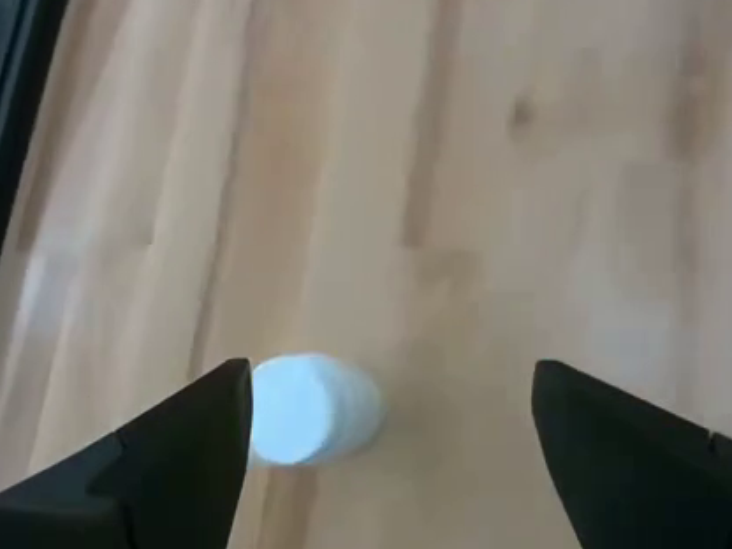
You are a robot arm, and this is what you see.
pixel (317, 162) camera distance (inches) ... 11.6
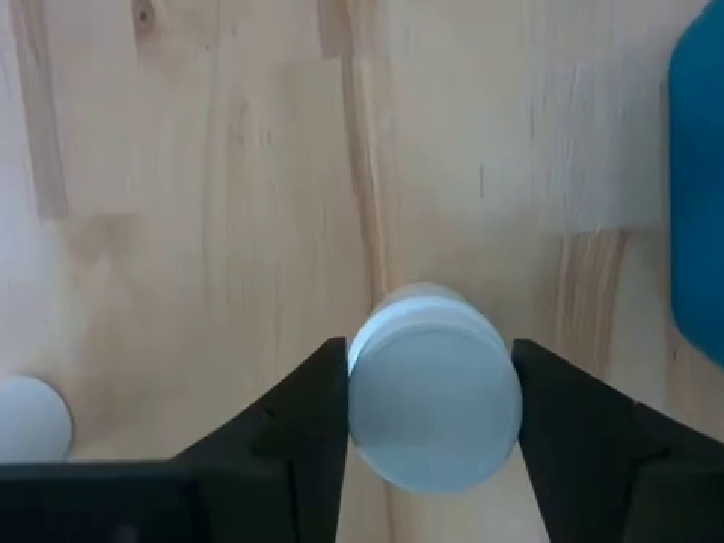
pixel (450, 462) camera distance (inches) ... 3.8
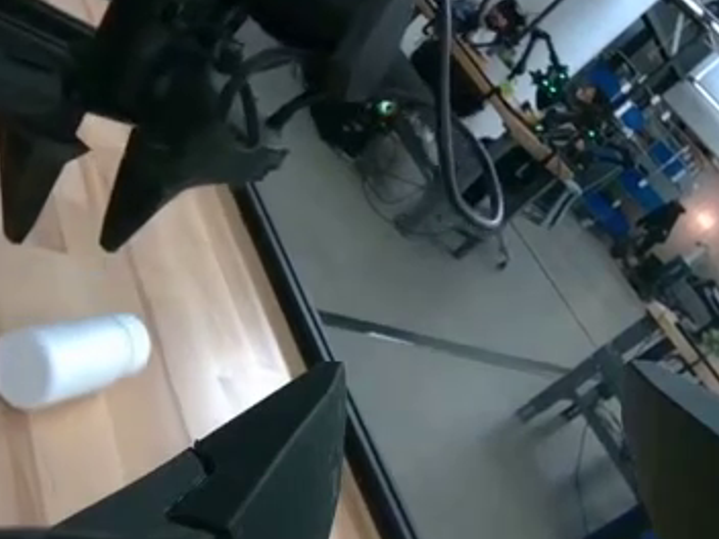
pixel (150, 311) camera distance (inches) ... 18.2
